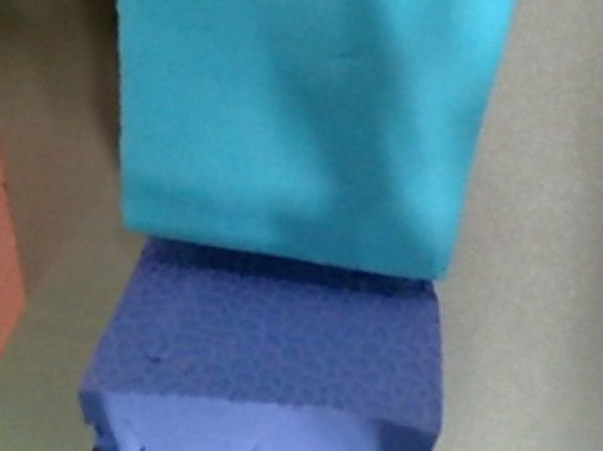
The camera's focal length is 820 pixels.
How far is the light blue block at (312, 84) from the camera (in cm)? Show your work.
Physical size ≈ 5.9 cm
Edge pixels: (123, 68), (486, 99)
Size in the image = √((486 − 123)² + (99 − 68)²) = 364 px
Distance from the camera = focal length × physical size / size in the image = 820 × 5.9 / 364 = 13.3 cm
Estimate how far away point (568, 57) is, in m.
0.183
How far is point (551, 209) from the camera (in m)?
0.204
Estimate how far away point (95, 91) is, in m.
0.204
